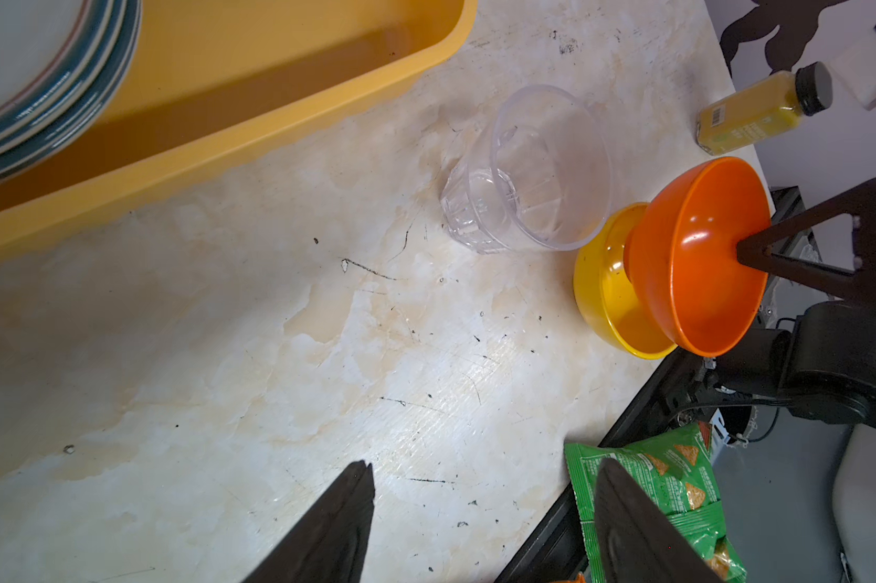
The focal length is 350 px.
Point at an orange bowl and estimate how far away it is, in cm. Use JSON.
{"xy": [700, 291], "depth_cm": 25.6}
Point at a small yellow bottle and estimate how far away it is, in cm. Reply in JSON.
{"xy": [766, 109], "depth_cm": 34.6}
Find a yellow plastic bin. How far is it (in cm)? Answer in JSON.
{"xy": [266, 59], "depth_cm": 20.2}
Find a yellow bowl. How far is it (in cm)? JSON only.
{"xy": [598, 265], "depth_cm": 24.8}
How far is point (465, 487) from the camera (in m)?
0.25
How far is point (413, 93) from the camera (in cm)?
24.7
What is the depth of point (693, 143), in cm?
40.6
